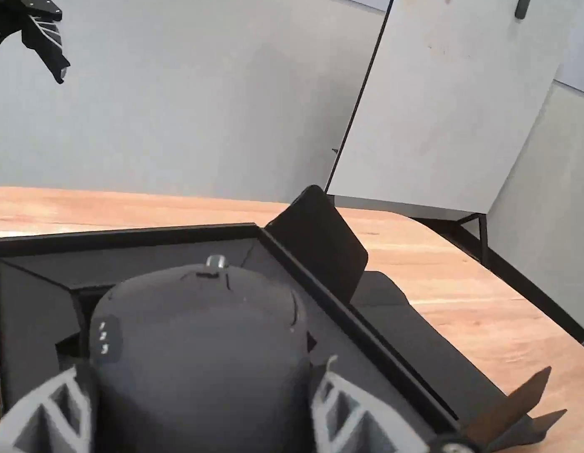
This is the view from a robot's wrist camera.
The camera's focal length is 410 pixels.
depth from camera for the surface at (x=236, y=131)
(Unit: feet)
6.6 ft.
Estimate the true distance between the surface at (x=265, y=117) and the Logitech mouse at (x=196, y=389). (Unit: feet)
6.7 ft.
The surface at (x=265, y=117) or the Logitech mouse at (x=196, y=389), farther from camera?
The surface at (x=265, y=117).
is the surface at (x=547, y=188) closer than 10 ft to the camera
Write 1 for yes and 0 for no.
1
